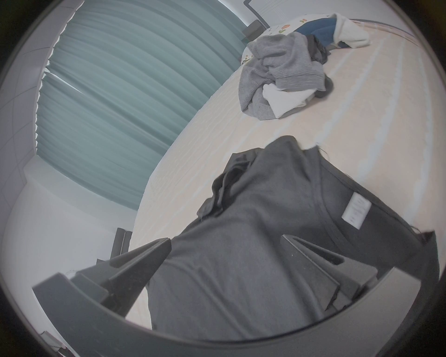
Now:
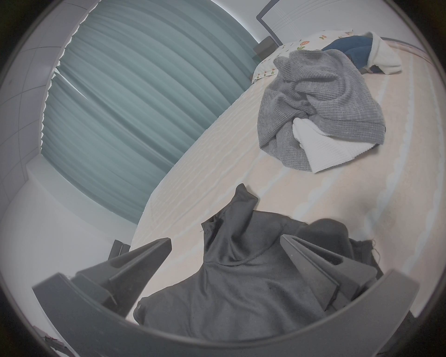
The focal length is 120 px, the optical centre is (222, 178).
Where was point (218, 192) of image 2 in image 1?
[211, 150]
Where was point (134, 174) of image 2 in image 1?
[131, 161]
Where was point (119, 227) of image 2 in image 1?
[121, 215]
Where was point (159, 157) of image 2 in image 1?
[155, 141]
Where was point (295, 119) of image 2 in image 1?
[264, 85]
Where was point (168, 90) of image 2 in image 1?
[160, 75]
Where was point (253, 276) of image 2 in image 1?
[236, 187]
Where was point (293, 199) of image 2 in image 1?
[263, 137]
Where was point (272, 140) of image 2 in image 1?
[249, 104]
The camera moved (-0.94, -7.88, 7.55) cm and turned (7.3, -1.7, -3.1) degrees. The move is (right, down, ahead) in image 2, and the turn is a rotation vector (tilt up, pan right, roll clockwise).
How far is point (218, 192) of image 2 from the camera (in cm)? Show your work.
In image 1: (211, 150)
Lens distortion: small
With the camera's turn undone = (211, 150) rotated by (-7.3, 1.7, 3.1) degrees = (216, 165)
Disparity in y = 165 - 192 = -27 px
Pixels from centre = 165 - 178 = -13 px
Depth = (focal length × move down - pixels from centre × move ahead) / disparity = (120 × (-7.88) - (-13) × 7.55) / (-27) = (-945.6 - (-98.15)) / (-27) = -847.45 / (-27) = 31.4 cm
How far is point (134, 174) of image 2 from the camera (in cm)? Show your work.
In image 1: (131, 161)
Lens distortion: too large to triangulate
Depth by eye ≈ 143.4 cm
